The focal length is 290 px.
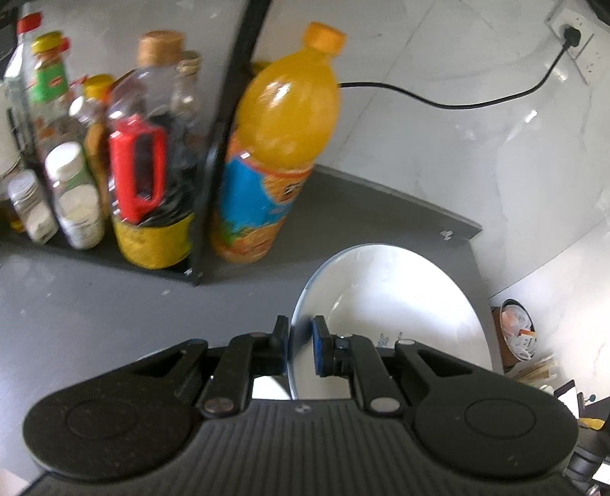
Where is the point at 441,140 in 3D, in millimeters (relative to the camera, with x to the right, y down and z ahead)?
(229, -185, 390)

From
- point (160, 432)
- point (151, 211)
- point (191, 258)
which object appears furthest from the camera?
point (191, 258)

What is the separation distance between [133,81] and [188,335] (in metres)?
0.26

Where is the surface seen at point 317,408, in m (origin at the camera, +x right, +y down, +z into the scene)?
(0.004, 0.036, 0.058)

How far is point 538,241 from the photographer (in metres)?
0.64

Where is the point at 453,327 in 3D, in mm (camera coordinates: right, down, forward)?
(115, 55, 185)

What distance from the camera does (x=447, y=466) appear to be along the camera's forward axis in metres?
0.04

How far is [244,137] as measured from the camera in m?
0.21

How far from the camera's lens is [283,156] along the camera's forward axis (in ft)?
0.70

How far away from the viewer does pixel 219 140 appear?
185 millimetres

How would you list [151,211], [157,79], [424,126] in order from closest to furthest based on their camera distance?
[157,79] < [151,211] < [424,126]

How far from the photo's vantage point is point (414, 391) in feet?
0.24

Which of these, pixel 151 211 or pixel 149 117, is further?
pixel 151 211

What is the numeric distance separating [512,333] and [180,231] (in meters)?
0.95

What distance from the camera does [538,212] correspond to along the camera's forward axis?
524mm

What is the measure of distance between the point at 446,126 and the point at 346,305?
0.36 meters

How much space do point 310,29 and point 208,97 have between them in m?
0.21

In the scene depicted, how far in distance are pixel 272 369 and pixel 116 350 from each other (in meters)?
0.25

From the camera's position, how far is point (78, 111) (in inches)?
6.40

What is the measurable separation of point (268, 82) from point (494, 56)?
0.33 m

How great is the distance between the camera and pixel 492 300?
3.269ft

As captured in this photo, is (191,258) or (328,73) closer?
(328,73)

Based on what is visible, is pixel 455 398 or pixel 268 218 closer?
pixel 455 398
